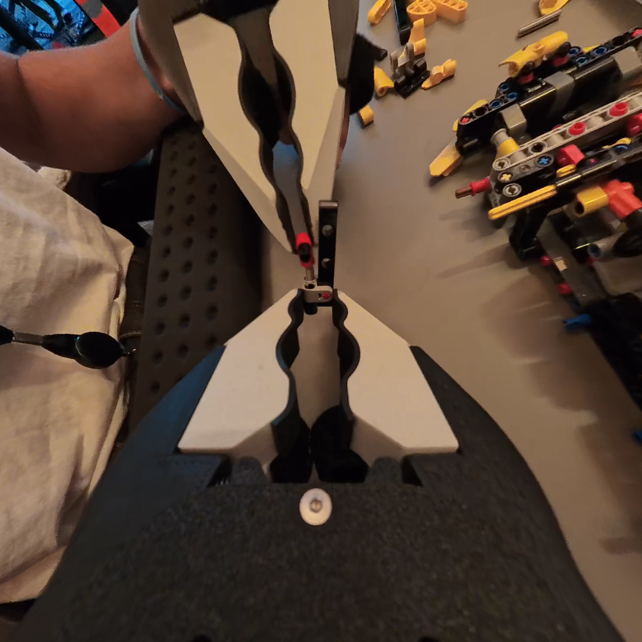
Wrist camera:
How much extra distance from the camera does the surface at <129, 250> have compared with the black beam at <328, 243>? Round it. Answer: 21 centimetres.
Which sits closer to the camera, the grey connector at <315, 291> or the surface at <522, 483>, in this frame? Answer: The surface at <522, 483>.
Is the surface at <226, 159> more in the foreground than the surface at <217, 464>? Return a boolean. Answer: False
I'd like the distance from the camera to the surface at <235, 301>. Round it. Answer: 18 centimetres.
In this image, is the surface at <505, 361> over 5.4 centimetres away from the camera? Return a boolean. Answer: True
camera to the surface at <195, 125> distance pls
Round it. Answer: 25 centimetres.
